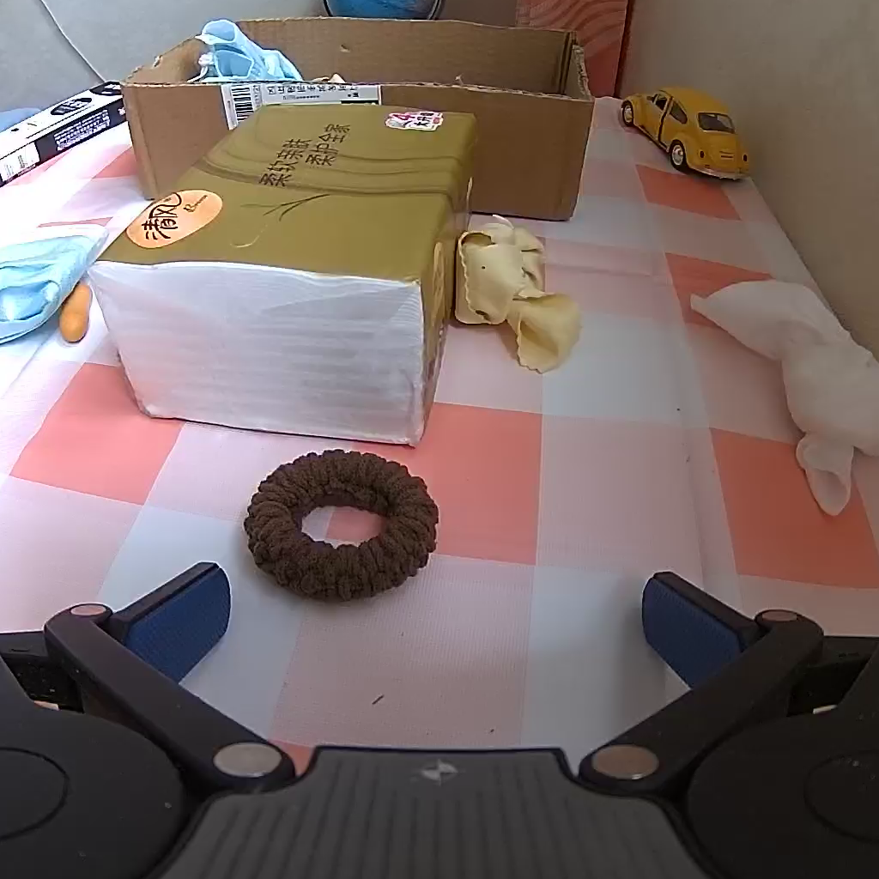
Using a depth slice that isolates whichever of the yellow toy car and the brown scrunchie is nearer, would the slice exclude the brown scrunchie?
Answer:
no
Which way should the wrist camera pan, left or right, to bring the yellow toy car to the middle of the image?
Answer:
right
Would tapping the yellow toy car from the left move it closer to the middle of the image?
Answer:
no
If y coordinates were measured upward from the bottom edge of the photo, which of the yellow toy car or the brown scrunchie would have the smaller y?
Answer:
the brown scrunchie
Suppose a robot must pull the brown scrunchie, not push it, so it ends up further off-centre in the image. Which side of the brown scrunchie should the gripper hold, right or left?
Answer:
left
